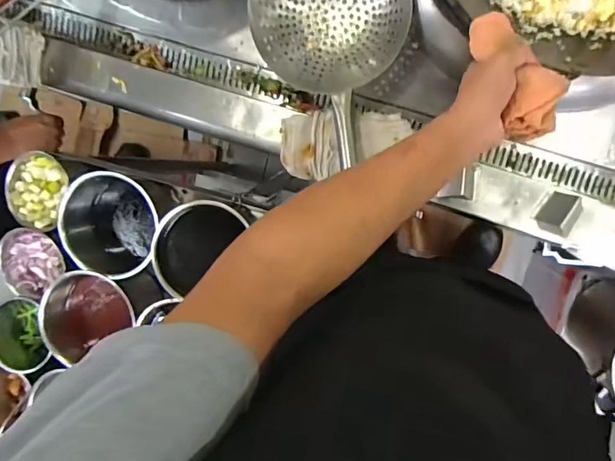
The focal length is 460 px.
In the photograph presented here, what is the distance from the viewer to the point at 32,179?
2.441ft

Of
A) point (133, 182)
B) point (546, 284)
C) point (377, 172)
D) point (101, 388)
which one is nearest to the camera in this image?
point (101, 388)

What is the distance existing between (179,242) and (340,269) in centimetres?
39.4

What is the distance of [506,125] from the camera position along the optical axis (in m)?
0.482

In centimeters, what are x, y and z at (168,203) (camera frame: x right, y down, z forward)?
(-21.7, -4.2, 74.3)

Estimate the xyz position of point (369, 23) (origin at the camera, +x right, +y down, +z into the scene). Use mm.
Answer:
(95, -312, 694)

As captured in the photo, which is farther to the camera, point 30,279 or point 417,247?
point 417,247

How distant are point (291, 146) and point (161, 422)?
0.532m

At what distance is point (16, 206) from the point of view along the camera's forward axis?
2.443 ft

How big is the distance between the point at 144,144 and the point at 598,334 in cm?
139.4

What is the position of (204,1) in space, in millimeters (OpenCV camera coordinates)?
(-166, -373, 768)

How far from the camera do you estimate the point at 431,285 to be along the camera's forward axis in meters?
0.451

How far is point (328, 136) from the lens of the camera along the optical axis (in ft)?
2.251

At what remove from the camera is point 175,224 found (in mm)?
707

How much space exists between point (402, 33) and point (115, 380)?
0.582 metres

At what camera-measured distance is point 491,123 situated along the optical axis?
45.8 cm

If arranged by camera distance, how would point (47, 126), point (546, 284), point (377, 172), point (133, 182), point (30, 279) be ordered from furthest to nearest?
point (546, 284)
point (47, 126)
point (30, 279)
point (133, 182)
point (377, 172)

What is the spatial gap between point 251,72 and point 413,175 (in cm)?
45.4

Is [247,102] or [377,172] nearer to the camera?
[377,172]

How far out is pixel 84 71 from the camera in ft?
2.503

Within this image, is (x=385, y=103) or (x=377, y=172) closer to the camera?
(x=377, y=172)

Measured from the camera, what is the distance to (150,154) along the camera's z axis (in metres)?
1.534

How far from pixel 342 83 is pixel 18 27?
48.1 cm
